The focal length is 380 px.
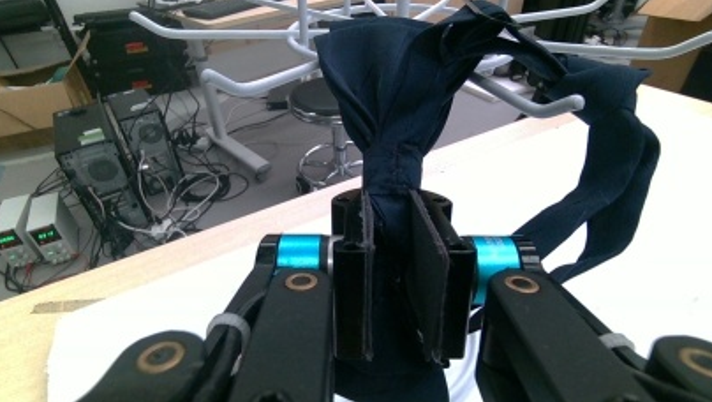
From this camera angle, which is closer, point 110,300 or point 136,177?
point 110,300

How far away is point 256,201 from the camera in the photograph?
156.5cm

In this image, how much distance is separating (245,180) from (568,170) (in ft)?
4.729

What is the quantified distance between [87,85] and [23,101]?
1.656 ft

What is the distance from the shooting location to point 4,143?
1858mm

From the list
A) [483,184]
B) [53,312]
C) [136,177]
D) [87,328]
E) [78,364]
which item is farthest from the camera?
[136,177]

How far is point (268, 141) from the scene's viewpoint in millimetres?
1984

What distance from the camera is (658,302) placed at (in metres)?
0.295

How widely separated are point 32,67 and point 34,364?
2503 millimetres

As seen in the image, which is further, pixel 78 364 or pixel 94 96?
pixel 94 96

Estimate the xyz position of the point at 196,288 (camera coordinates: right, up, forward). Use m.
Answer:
(-0.134, -0.073, 0.319)

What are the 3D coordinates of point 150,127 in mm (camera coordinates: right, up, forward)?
(-784, 279, 1447)

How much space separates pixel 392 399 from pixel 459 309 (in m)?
0.028

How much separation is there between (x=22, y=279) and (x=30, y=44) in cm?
166.5

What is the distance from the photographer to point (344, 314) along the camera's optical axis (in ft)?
0.251

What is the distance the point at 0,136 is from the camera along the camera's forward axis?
5.968ft

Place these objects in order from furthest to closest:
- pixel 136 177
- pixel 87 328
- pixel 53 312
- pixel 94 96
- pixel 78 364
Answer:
pixel 94 96 > pixel 136 177 > pixel 53 312 > pixel 87 328 > pixel 78 364

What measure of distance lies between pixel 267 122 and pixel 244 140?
22.5cm

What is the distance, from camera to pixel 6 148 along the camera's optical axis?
6.128ft

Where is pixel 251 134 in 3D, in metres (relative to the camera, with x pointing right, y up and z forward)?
(-0.568, 0.358, 2.067)

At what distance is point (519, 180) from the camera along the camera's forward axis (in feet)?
1.424

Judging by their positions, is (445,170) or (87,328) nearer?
(87,328)

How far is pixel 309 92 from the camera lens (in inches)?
51.26
